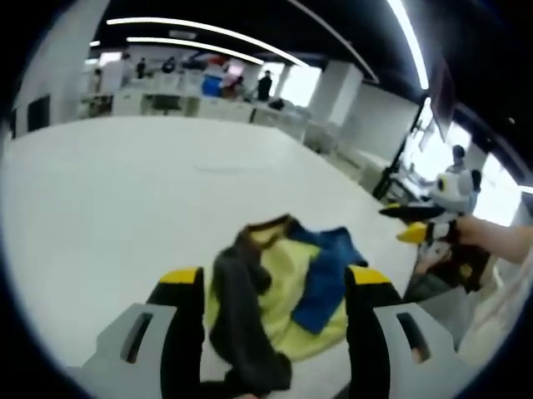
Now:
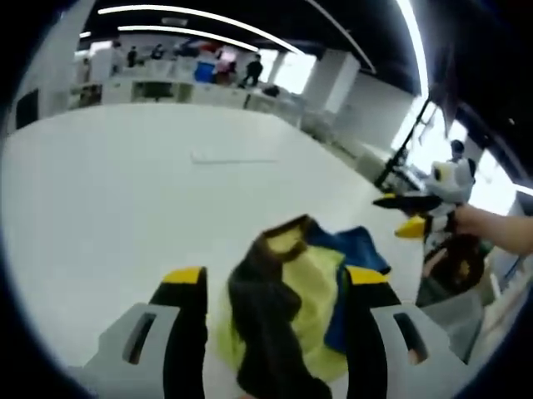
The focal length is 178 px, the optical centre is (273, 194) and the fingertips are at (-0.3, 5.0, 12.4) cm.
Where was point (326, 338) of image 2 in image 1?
[292, 315]
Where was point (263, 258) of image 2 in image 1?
[245, 245]
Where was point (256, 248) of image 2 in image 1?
[241, 238]
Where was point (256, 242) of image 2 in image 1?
[241, 233]
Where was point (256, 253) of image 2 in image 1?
[240, 242]
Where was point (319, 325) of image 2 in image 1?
[285, 300]
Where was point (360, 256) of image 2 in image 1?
[335, 249]
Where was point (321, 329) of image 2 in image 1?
[287, 305]
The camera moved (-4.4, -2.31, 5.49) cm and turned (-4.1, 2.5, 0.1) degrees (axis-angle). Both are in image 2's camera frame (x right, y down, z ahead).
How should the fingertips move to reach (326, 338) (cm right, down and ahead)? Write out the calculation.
Match in image 1: (292, 315)
Lens distortion: too large to triangulate
Estimated depth ≈ 15.8 cm
Right of the camera ≈ 6.5 cm
Down from the camera ≈ 17.8 cm
From the fingertips = (right, down, depth) - fingertips = (6.5, 17.8, 15.8) - (-0.3, 5.0, 12.4) = (6.8, 12.8, 3.4) cm
If I closed now, would that point be between the fingertips? no
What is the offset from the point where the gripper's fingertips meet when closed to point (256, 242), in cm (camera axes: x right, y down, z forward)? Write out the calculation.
Match in image 1: (241, 233)
Lens distortion: small
With the camera's turn undone = (241, 233) rotated by (4.1, -2.5, -0.1) degrees = (233, 220)
Parallax in x = 233 - 256 = -23 px
Pixels from centre = 233 - 273 = -40 px
Depth = (focal length * move right - pixels from centre * move ahead) / parallax = (178 * (-4.4) - (-40) * 5.49) / (-23) = (-783.2 - (-219.6)) / (-23) = -563.6 / (-23) = 24.5 cm
Right of the camera = (x - centre x) * depth / focal length = (256 - 273) * 24.5 / 178 = -2.3 cm
Down from the camera = (y - centre y) * depth / focal length = (242 - 194) * 24.5 / 178 = 6.6 cm
From the fingertips = (right, down, depth) - fingertips = (-2.3, 6.6, 24.5) - (-0.3, 5.0, 12.4) = (-2.0, 1.6, 12.1) cm
If I closed now, would that point be between the fingertips? no
